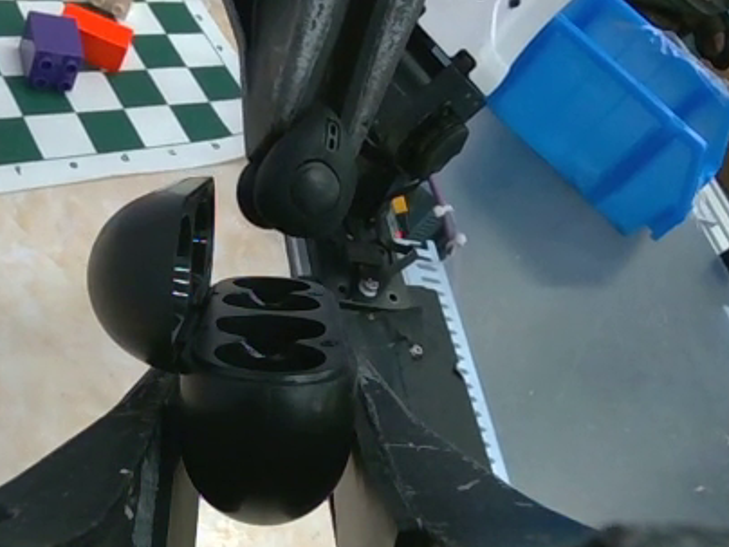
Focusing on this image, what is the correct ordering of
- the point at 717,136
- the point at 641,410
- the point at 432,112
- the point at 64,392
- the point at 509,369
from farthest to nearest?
1. the point at 717,136
2. the point at 641,410
3. the point at 509,369
4. the point at 432,112
5. the point at 64,392

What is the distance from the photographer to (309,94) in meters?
0.127

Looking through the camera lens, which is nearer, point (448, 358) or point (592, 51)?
point (448, 358)

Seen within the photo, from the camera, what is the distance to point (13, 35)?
0.513 meters

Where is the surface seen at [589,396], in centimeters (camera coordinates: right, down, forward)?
(16.5, 9.2, 60.8)

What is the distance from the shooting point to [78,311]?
16.50 inches

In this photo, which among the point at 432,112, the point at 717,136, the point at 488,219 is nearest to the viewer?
the point at 432,112

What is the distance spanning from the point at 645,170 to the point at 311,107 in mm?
660

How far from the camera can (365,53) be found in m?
0.129

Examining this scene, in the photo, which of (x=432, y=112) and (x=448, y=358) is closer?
(x=432, y=112)

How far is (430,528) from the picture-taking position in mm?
79

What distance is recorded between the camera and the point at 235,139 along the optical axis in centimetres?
57.2

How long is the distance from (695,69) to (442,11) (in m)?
0.438

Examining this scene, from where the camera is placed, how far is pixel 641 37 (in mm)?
814

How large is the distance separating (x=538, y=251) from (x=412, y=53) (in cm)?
26.8

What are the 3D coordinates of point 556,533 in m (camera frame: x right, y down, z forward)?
(0.018, 0.025, 0.078)

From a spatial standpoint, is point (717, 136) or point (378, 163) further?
point (717, 136)

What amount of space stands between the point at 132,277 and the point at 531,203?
0.649 meters

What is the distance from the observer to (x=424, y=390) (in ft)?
1.695

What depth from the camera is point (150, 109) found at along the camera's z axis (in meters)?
0.543

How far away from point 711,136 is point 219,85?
501mm

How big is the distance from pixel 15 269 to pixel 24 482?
36.5 centimetres

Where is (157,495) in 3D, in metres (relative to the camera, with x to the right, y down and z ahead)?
(-0.029, 0.031, 0.105)
